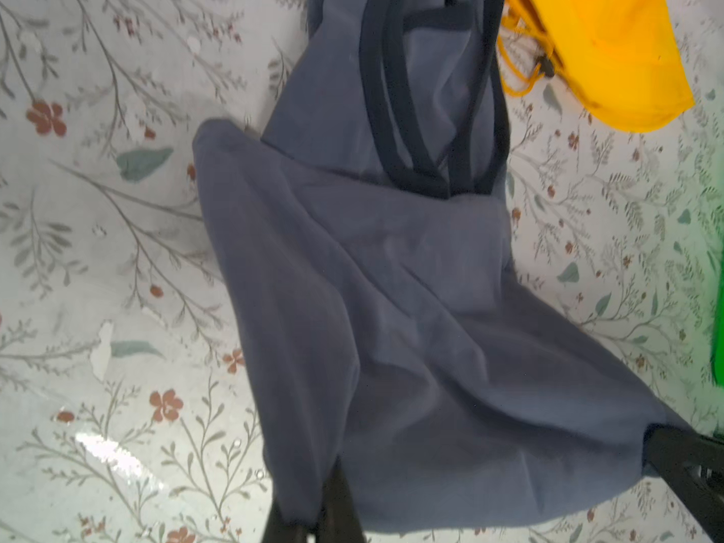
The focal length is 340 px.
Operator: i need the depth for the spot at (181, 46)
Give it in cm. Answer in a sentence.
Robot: The spot at (181, 46) sits 19.5 centimetres from the camera.
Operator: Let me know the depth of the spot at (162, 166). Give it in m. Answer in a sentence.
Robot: The camera is separated from the spot at (162, 166) by 0.188 metres.
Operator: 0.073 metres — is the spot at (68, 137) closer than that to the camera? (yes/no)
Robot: No
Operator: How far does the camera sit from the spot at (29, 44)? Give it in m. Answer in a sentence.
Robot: Along the camera's viewing axis, the spot at (29, 44) is 0.159 metres out.
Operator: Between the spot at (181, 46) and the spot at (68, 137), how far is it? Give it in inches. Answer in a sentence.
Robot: Taking depth into account, the spot at (68, 137) and the spot at (181, 46) are 3.2 inches apart.
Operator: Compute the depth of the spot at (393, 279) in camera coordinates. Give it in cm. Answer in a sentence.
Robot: The camera is separated from the spot at (393, 279) by 23.4 centimetres.
